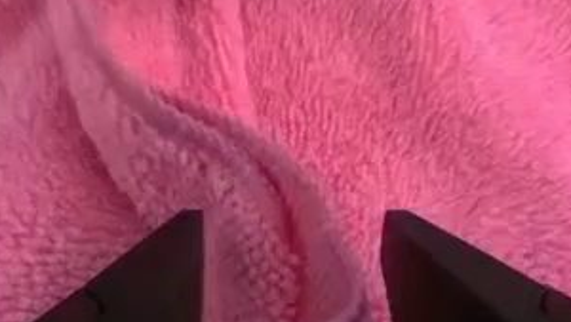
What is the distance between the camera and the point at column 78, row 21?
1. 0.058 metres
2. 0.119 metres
2
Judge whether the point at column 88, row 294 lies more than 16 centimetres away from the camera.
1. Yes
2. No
2
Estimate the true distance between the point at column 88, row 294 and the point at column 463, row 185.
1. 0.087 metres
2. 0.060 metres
1
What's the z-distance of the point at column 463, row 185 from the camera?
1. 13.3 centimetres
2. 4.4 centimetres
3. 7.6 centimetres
1
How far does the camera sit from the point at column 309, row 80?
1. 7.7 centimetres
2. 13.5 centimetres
2
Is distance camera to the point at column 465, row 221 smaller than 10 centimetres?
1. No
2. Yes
1
